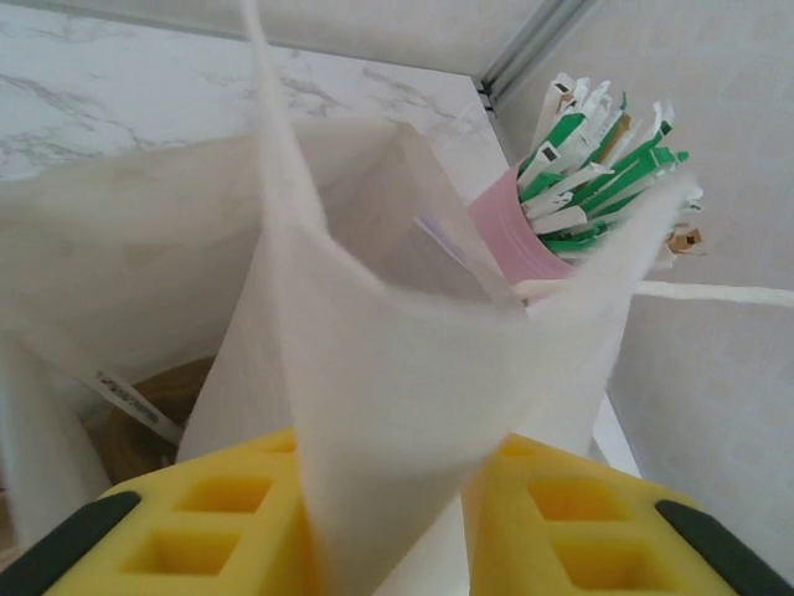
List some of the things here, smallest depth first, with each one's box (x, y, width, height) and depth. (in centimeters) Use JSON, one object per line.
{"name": "brown object", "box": [666, 228, 36, 27], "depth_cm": 32.8}
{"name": "brown object", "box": [593, 113, 38, 51], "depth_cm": 35.2}
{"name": "pink cup", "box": [468, 165, 106, 119], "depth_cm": 35.8}

